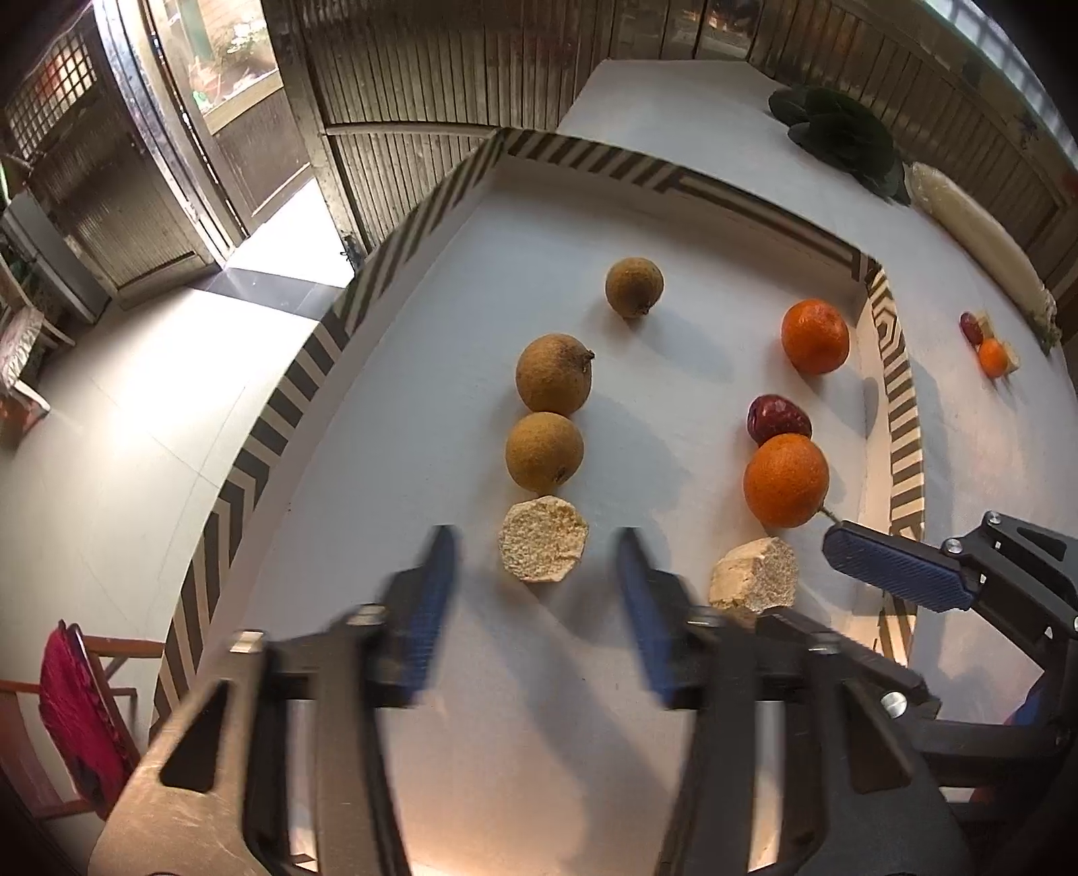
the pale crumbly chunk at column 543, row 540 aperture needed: 2.5 cm
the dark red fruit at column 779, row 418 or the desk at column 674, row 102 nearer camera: the dark red fruit
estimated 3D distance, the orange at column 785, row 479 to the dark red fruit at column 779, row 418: 3.0 cm
